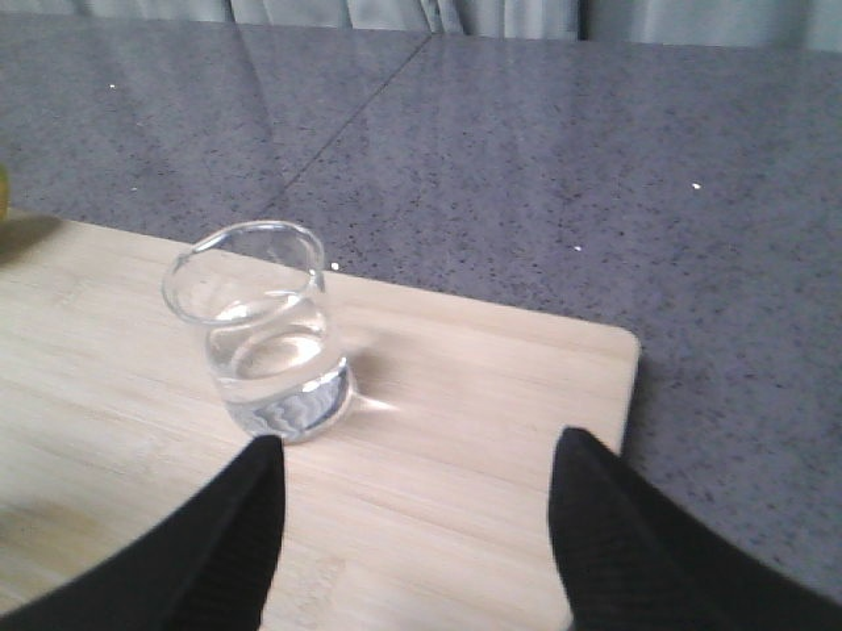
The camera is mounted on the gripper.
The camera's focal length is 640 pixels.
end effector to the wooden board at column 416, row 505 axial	6.1 centimeters
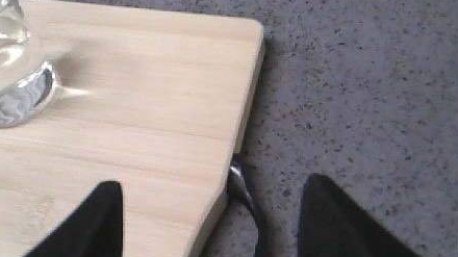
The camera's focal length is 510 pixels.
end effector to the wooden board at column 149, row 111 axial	11.0 centimeters
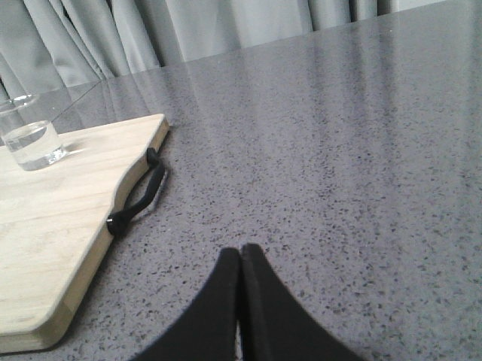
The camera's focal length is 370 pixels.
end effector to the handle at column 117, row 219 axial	12.2 centimeters
